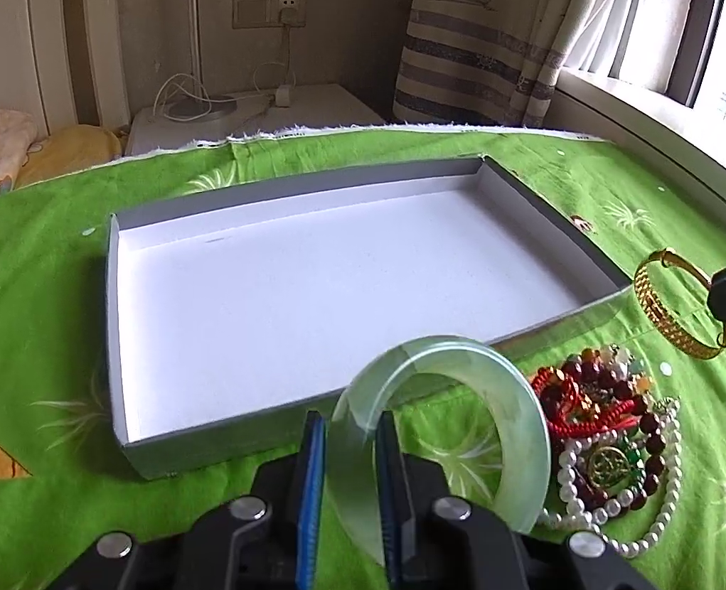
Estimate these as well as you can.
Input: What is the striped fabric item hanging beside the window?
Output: It is a curtain.
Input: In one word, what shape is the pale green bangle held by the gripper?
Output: Round
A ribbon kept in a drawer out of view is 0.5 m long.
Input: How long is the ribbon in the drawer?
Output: 0.5 m
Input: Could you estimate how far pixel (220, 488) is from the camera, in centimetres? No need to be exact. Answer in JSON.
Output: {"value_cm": 16}
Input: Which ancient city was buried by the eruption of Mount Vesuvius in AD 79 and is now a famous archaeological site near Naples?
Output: The city was Pompeii.
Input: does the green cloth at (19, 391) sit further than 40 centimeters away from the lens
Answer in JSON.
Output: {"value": false}
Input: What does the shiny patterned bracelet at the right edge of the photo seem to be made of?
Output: Gold-coloured metal
